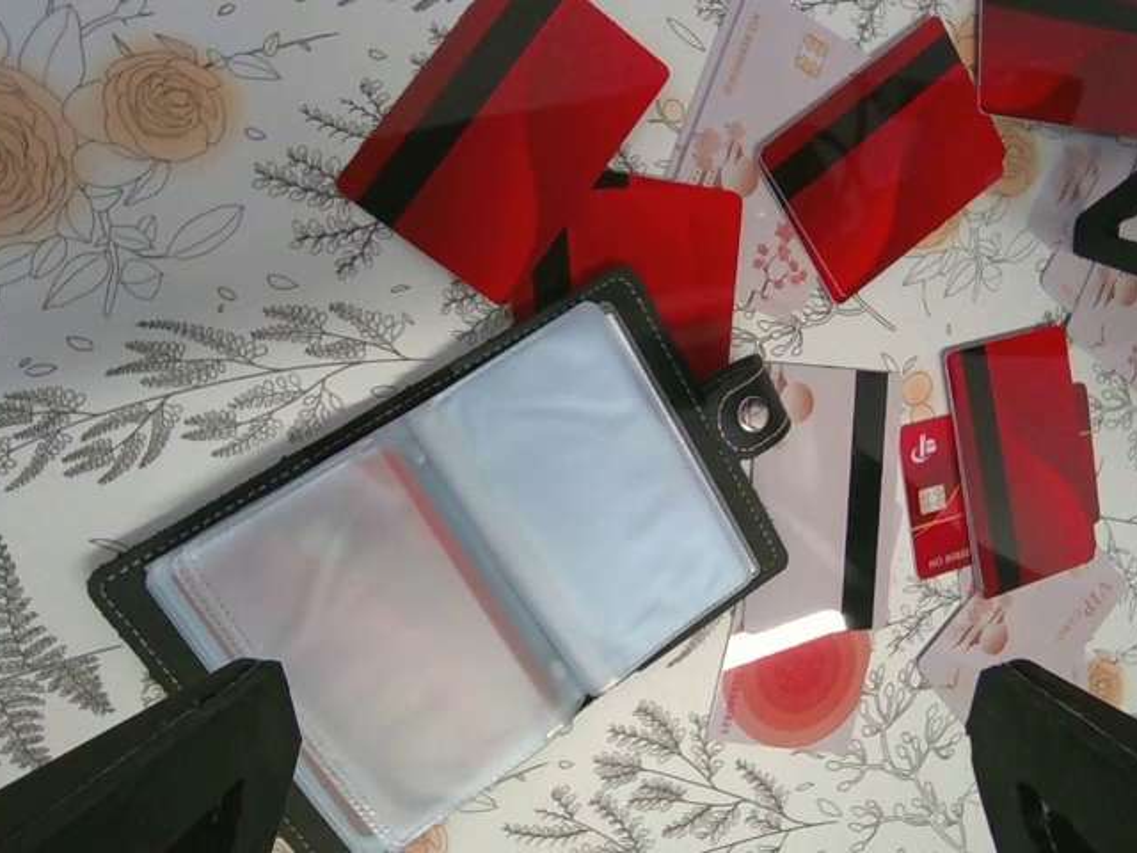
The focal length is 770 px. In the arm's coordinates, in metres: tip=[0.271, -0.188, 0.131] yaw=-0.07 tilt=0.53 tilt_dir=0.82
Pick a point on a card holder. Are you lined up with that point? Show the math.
Card holder: at (484, 550)
Going straight down, the gripper lands at: (490, 545)
Offset right in the picture ≈ -0.002 m
Offset up in the picture ≈ -0.001 m
Picture right, in the arm's axes = (cos(yaw), sin(yaw)) = (cos(-0.07), sin(-0.07)) = (0.998, -0.070)
Picture up, in the arm's axes = (-sin(yaw), cos(yaw)) = (0.070, 0.998)
Move = offset right × picture right + offset up × picture up = -0.002 × (0.998, -0.070) + (-0.001) × (0.070, 0.998) = (-0.002, -0.001) m
New position = tip + move = (0.271, -0.188) + (-0.002, -0.001) = (0.269, -0.189) m
Distance to move = √((-0.002)² + (-0.001)²) = 0.002 m
Lined up (within 0.02 m)? 0.002 < 0.02, so yes
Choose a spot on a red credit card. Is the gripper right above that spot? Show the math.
Red credit card: at (484, 155)
Going straight down, the gripper lands at: (490, 545)
Offset right in the picture ≈ 0.002 m
Offset up in the picture ≈ 0.103 m
Picture right, in the arm's axes = (cos(yaw), sin(yaw)) = (cos(-0.07), sin(-0.07)) = (0.998, -0.070)
Picture up, in the arm's axes = (-sin(yaw), cos(yaw)) = (0.070, 0.998)
Move = offset right × picture right + offset up × picture up = 0.002 × (0.998, -0.070) + 0.103 × (0.070, 0.998) = (0.009, 0.103) m
New position = tip + move = (0.271, -0.188) + (0.009, 0.103) = (0.280, -0.085) m
Distance to move = √(0.009² + 0.103²) = 0.103 m
Lined up (within 0.02 m)? 0.103 ≥ 0.02, so no
